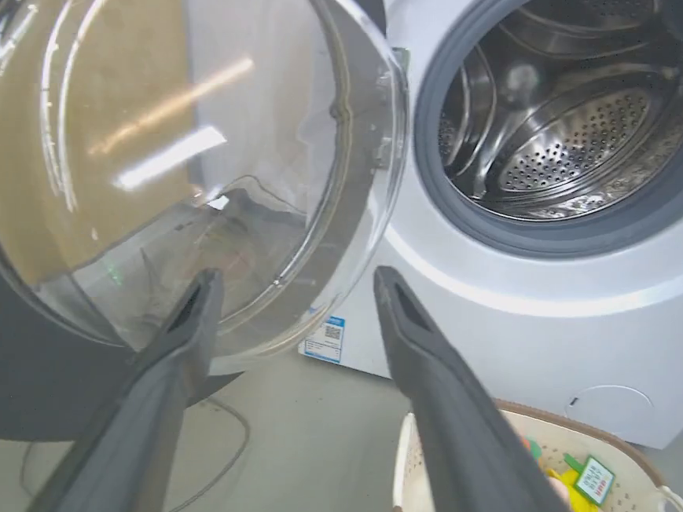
deeper of the spot at 554,331 and the spot at 435,21: The spot at 554,331.
dist the spot at 611,75 to the spot at 554,331: 48.8 cm.
distance to the spot at 283,397 minus distance to the spot at 571,247: 16.7 cm.
range to the spot at 365,397: 68.2 cm.
the spot at 571,247 to the spot at 365,397 straight line: 40.0 cm.
measured depth of the spot at 611,75: 70.2 cm.
camera range to the spot at 615,140: 73.9 cm.
